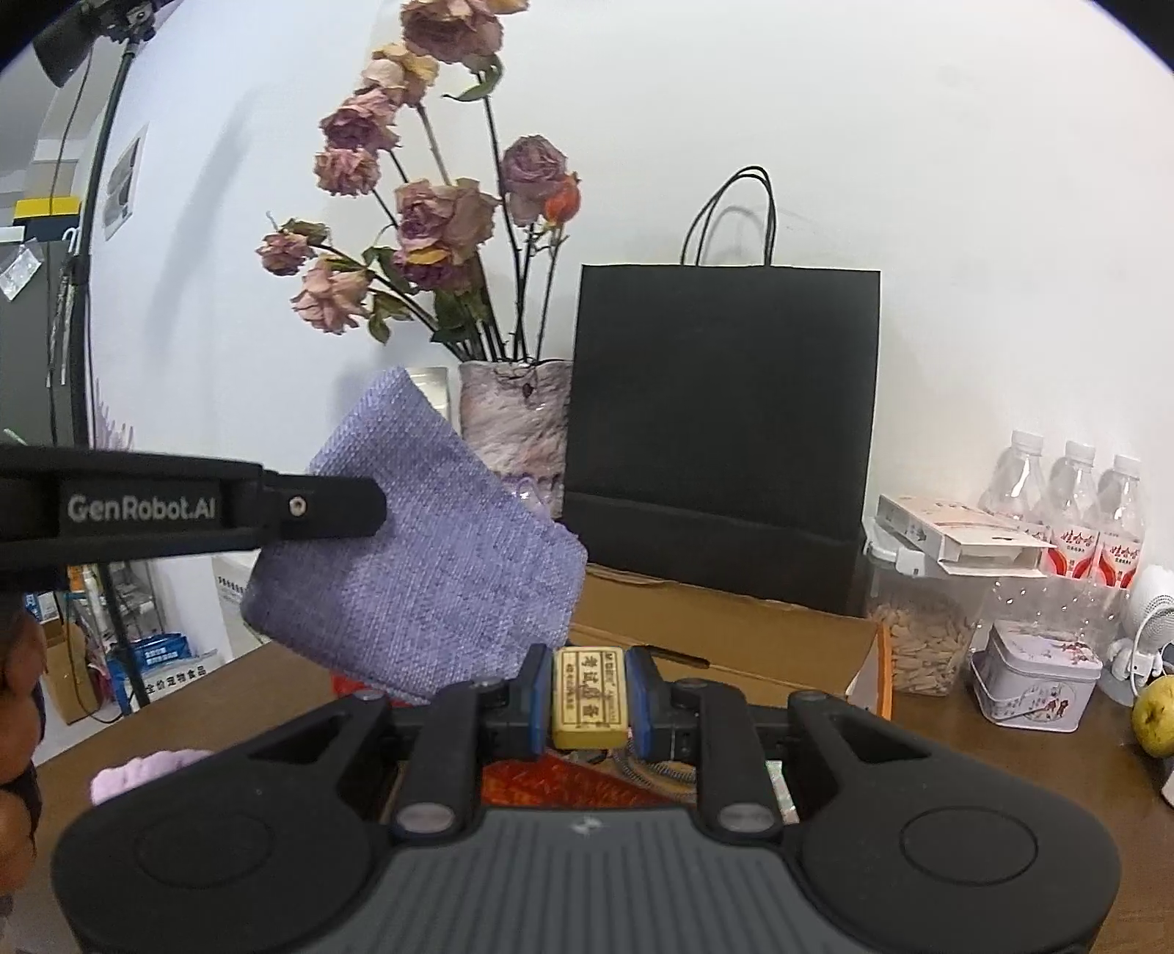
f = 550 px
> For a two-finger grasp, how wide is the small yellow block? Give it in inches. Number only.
0.6
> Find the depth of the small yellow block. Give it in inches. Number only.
4.1
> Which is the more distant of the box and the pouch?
box
